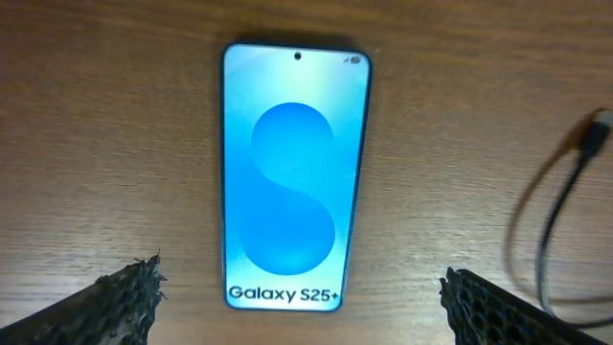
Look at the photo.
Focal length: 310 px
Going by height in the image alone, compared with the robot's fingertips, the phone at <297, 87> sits higher.
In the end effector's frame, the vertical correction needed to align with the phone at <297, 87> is 4.1 cm up.
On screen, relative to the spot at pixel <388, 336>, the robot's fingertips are higher.
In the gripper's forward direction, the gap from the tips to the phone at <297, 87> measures 9.1 cm.
